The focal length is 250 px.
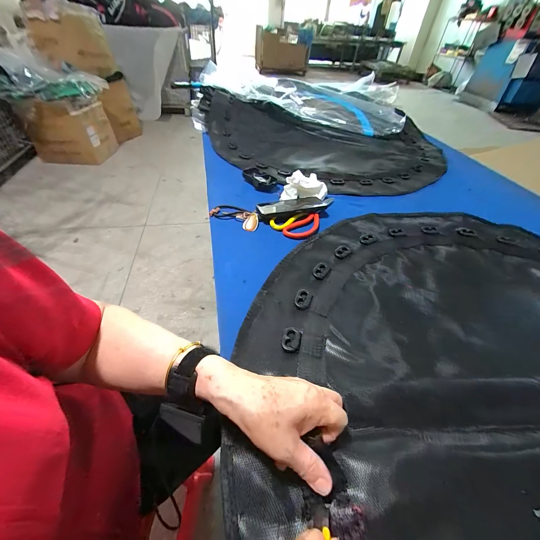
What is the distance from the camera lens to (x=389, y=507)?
24.8 centimetres

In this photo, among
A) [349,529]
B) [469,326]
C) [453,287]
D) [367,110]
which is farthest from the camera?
[367,110]

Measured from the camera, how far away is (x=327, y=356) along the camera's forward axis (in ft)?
1.166

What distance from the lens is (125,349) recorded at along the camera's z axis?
0.998 ft

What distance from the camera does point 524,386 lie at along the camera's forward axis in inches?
13.82

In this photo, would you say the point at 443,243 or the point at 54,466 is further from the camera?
the point at 443,243

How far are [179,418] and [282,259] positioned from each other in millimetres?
317

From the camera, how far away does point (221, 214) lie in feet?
1.965

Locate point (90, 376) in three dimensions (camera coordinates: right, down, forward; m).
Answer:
(-0.227, 0.134, 0.318)

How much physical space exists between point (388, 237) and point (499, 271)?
228 millimetres

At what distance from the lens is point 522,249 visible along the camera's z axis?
577 millimetres

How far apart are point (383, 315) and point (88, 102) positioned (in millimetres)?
2483

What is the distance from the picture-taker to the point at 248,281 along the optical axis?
1.500 feet

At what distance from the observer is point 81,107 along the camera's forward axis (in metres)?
1.851

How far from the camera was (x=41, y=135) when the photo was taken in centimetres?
196.3

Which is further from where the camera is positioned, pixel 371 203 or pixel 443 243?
pixel 371 203

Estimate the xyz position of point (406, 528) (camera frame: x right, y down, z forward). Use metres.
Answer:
(0.129, 0.244, 0.238)

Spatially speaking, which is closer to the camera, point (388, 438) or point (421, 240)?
point (388, 438)

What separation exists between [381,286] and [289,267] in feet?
0.566

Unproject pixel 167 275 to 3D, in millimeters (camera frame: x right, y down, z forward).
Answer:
(-566, 31, 1387)

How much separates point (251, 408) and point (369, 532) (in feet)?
0.518

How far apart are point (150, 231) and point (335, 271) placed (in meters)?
1.516

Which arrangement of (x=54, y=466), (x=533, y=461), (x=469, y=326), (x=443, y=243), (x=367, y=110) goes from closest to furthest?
(x=54, y=466), (x=533, y=461), (x=469, y=326), (x=443, y=243), (x=367, y=110)
